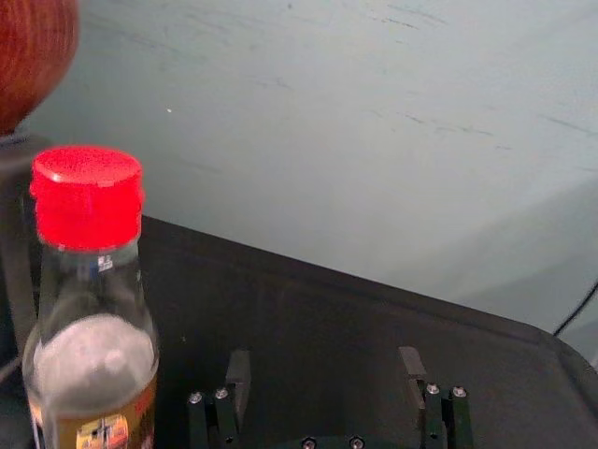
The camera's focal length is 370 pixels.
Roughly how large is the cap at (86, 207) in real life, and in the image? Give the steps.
True span ≈ 3.2 cm
Edges: (86, 146), (86, 251)
Span in the image = 251 - 146 = 105 px
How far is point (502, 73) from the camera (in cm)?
55.1
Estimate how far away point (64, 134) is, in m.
0.709
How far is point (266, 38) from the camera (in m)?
0.583
